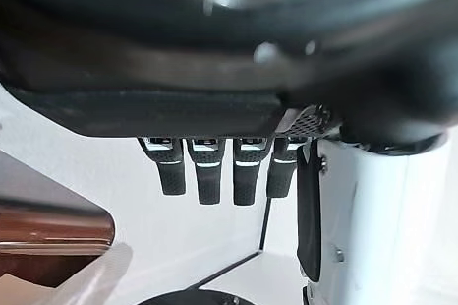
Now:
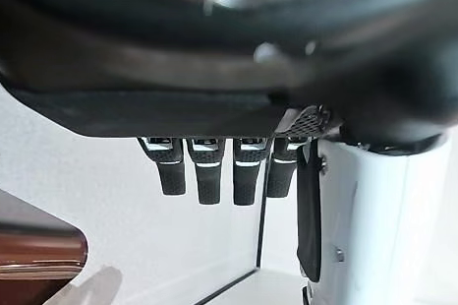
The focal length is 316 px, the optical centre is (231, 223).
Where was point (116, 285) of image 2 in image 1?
[127, 261]
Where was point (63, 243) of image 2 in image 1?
[89, 222]
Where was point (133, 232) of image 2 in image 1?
[144, 210]
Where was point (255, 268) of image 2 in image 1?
[258, 250]
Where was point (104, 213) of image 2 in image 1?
[119, 191]
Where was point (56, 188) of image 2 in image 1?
[75, 165]
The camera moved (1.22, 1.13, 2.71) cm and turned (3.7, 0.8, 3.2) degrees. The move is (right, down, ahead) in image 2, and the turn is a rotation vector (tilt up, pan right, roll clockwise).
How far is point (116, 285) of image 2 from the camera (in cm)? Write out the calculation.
Match in image 1: (127, 261)
Lens distortion: small
Without the rotation = (127, 261) rotated by (-3.7, -0.8, -3.2) degrees = (124, 288)
Shift in x = 124 − 116 = 8 px, too small to triangulate
Depth ≈ 85.7 cm
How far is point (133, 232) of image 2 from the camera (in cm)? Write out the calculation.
Match in image 1: (144, 210)
Lens distortion: small
Without the rotation = (144, 210) rotated by (-3.7, -0.8, -3.2) degrees = (139, 235)
Shift in x = 139 − 133 = 6 px, too small to triangulate
Depth ≈ 88.2 cm
